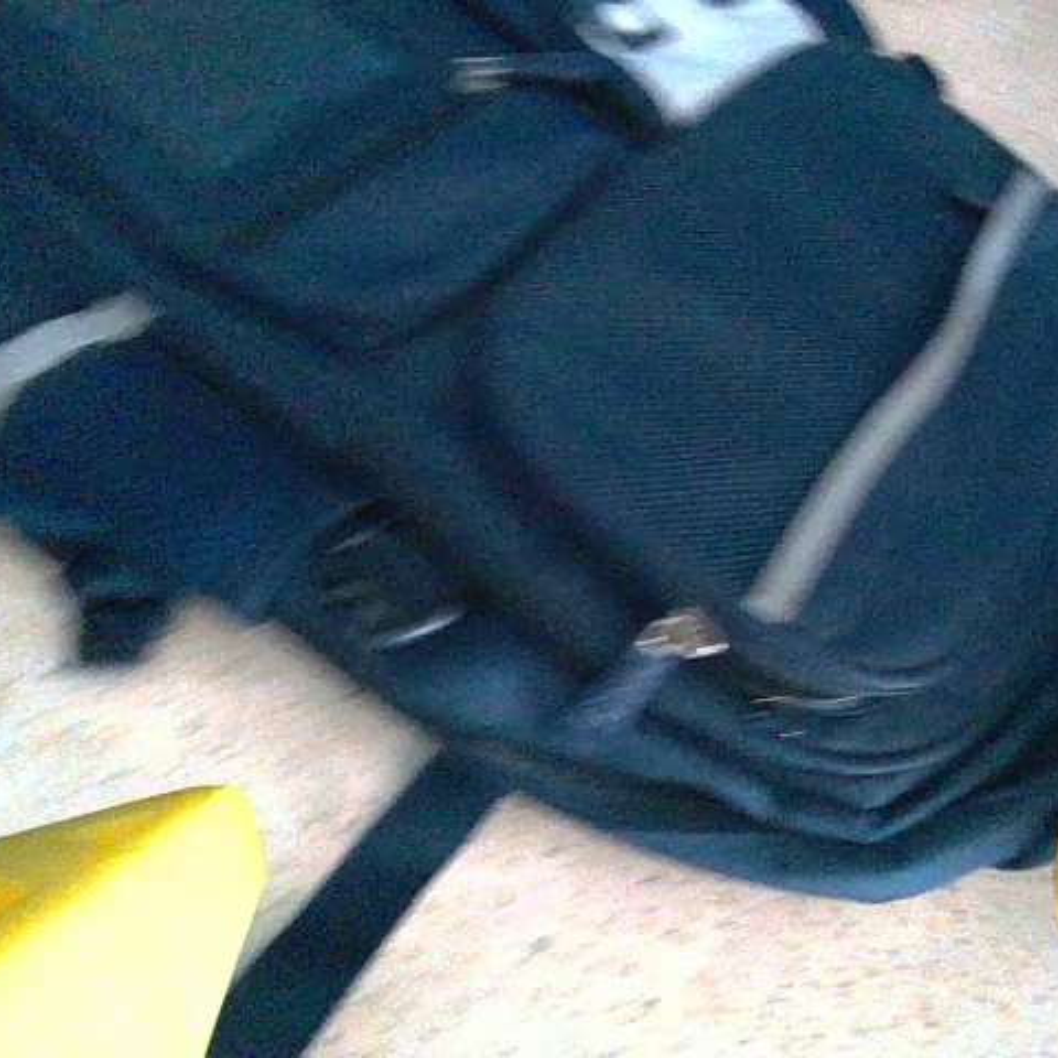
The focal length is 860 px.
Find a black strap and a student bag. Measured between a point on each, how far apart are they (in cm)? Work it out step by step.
Black strap: at (360, 904), depth ≈ 23.6 cm
Student bag: at (710, 397), depth ≈ 22.7 cm
Gap in the image plane ≈ 16.9 cm
Depth gap = 23.6 - 22.7 = 0.9 cm
Distance = √(gap in the image plane² + depth gap²) = √(16.9² + 0.9²) = 16.9 cm
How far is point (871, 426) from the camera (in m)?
0.24
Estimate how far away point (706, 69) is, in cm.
28.5
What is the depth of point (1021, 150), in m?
0.47
